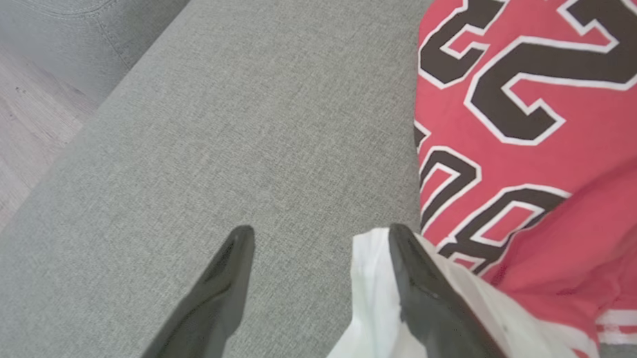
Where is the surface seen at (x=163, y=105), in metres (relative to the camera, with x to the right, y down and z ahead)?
(-0.109, -0.052, 0.242)

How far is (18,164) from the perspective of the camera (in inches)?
30.42

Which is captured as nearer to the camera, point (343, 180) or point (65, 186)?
point (343, 180)

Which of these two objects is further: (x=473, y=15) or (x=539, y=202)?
(x=473, y=15)

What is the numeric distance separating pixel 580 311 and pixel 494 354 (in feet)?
0.286

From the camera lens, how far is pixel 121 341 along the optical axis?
7.02 inches

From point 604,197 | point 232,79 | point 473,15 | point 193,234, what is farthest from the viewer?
point 232,79

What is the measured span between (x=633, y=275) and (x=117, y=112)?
0.327 meters

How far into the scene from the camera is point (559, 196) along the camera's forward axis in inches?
4.76

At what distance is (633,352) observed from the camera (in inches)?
5.37

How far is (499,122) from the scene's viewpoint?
0.140m

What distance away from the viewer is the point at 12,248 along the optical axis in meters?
0.233

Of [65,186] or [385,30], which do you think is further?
[65,186]

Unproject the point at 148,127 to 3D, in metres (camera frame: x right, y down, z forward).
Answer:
(-0.118, -0.035, 0.237)

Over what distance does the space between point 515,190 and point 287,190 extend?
0.364ft

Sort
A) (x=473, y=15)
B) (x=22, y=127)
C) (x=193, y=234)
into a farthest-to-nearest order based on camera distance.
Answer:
(x=22, y=127), (x=193, y=234), (x=473, y=15)

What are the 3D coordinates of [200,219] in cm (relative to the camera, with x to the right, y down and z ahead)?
(-6.8, 2.4, 19.5)

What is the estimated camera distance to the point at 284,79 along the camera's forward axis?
21.8cm

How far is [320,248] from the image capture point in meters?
0.173

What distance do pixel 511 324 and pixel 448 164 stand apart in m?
0.069

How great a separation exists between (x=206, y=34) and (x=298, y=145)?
13.2cm

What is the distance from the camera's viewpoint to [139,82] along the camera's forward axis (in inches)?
10.44

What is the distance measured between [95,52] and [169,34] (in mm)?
182
